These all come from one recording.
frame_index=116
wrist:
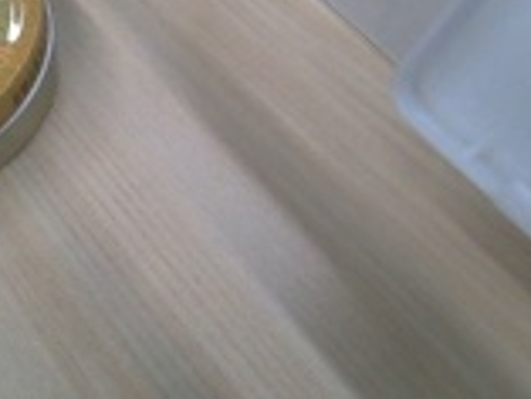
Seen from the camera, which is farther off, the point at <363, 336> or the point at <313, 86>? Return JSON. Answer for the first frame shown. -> {"value": "point at <313, 86>"}
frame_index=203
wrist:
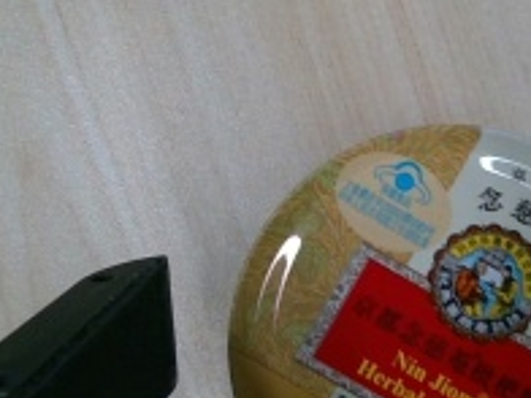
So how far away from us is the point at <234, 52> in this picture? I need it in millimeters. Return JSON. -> {"value_mm": 125}
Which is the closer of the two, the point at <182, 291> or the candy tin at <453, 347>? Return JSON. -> {"value": "candy tin at <453, 347>"}
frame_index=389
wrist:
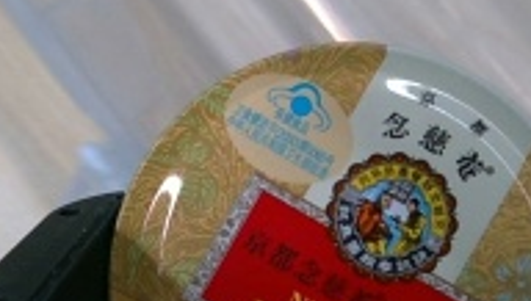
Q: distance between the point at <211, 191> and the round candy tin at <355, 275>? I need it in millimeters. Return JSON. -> {"value_mm": 20}
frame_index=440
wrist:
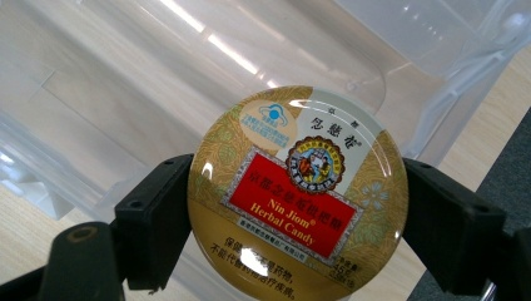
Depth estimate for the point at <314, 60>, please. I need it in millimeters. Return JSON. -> {"value_mm": 219}
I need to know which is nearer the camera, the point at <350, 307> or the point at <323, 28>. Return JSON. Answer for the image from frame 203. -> {"value": "point at <350, 307>"}
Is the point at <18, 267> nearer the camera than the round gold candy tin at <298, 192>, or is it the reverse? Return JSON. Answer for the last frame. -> {"value": "round gold candy tin at <298, 192>"}
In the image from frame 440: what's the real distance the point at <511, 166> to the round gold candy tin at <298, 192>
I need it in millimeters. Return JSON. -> {"value_mm": 1214}
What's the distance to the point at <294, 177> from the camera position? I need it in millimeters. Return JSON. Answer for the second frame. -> {"value_mm": 119}
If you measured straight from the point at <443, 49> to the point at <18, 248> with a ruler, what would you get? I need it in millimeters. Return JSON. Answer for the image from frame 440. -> {"value_mm": 364}
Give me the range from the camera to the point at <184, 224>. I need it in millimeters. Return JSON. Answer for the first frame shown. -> {"value_mm": 162}
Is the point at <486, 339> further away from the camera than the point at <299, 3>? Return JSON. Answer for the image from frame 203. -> {"value": false}
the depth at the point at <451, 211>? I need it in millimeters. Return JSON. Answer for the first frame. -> {"value_mm": 168}
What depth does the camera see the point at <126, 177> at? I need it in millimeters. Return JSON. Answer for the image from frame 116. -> {"value_mm": 166}
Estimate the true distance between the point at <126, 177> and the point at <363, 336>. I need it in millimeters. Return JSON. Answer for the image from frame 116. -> {"value_mm": 62}
